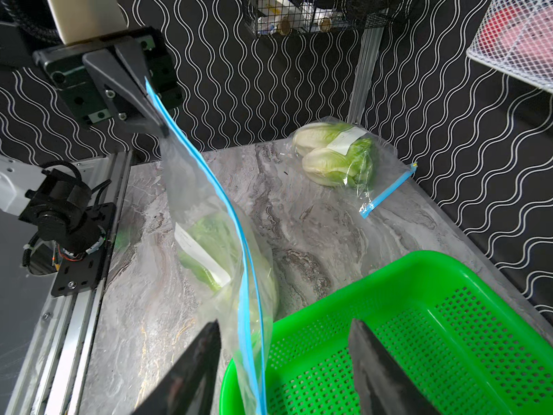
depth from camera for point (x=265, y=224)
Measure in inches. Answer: 20.4in.
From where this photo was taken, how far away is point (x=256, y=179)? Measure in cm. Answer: 61.1cm.
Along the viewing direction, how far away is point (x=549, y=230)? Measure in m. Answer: 0.372m.
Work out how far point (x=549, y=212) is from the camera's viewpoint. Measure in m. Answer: 0.366m.
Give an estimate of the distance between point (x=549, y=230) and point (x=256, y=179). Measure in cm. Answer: 57.7cm.
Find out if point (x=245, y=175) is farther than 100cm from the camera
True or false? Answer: False.
